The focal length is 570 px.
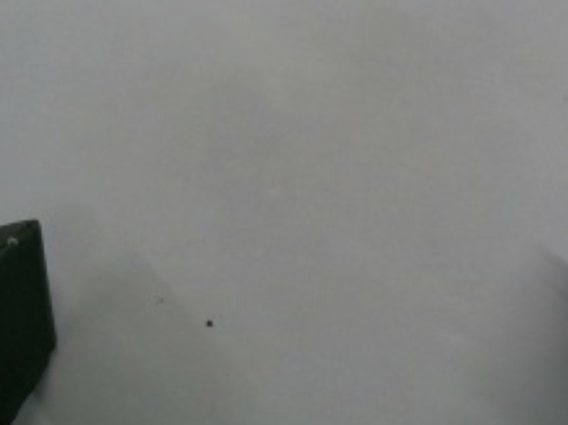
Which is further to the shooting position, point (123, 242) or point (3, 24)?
point (3, 24)

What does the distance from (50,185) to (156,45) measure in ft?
0.128

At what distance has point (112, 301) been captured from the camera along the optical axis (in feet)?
0.325

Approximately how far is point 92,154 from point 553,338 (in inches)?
3.62

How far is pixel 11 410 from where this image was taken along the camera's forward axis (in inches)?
2.91

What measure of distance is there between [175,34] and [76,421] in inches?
3.21

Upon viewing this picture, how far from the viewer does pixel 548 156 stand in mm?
112

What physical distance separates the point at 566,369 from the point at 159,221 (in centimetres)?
7.6

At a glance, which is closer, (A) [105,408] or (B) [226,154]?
(A) [105,408]

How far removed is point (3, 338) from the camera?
0.072m

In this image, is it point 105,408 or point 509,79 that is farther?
point 509,79

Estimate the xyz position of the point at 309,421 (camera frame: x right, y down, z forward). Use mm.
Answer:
(4, 34, 91)

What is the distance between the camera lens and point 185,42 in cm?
12.4

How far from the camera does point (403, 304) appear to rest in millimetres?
99

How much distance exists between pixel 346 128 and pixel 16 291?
0.224 feet

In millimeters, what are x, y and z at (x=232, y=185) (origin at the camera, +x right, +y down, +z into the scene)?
(-10, -5, 109)

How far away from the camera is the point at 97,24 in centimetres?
12.6

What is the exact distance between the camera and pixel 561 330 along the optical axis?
9.7 centimetres

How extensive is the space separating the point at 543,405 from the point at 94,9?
12.2cm

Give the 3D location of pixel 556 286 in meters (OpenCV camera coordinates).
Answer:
(0.048, 0.013, 0.101)

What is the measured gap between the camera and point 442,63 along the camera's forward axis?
122 mm
